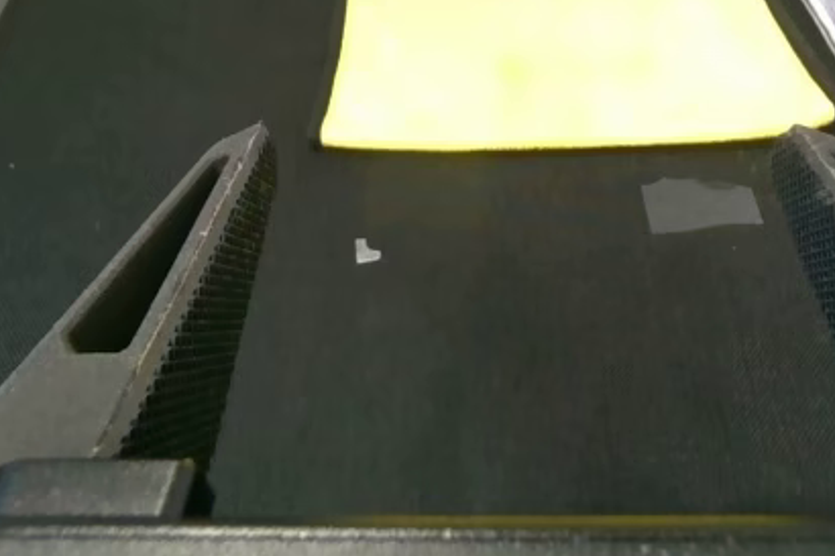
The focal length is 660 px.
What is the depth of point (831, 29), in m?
0.420
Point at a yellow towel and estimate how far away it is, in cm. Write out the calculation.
Position in the image: (559, 19)
Edges: (347, 11), (768, 11)
Size in pixels = 768 - 347 = 421 px
Physical size ≈ 28.1 cm
Depth = focal length × physical size / size in pixels = 660 × 28.1 / 421 = 44.1 cm
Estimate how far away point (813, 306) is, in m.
0.308
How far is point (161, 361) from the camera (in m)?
0.077
